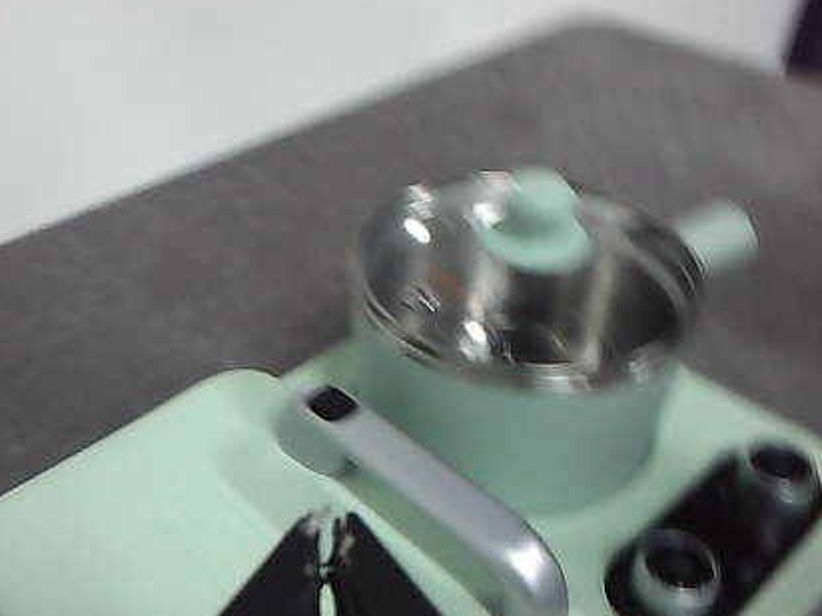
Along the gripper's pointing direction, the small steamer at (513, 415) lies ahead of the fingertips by 23.2 centimeters.
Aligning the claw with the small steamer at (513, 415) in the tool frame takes 7.5 centimeters right and 9.4 centimeters down.
